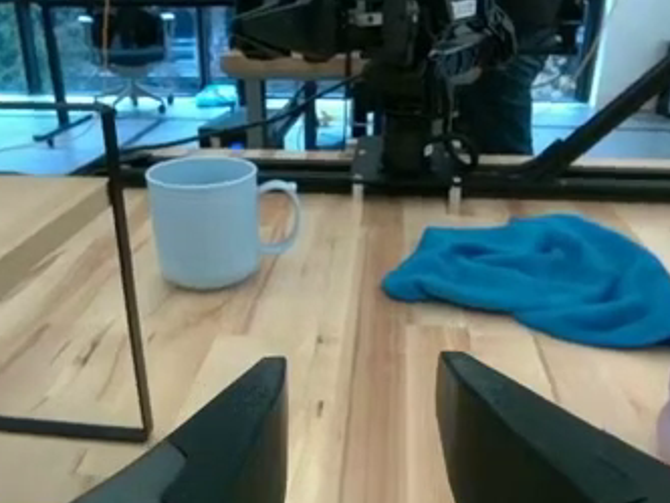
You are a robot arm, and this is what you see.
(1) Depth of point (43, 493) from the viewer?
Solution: 31.3 cm
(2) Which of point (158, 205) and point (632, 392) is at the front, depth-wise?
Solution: point (632, 392)
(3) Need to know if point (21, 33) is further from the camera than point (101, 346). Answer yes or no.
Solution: yes
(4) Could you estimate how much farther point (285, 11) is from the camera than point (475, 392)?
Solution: 45.6 cm
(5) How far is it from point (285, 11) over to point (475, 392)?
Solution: 50.9 cm
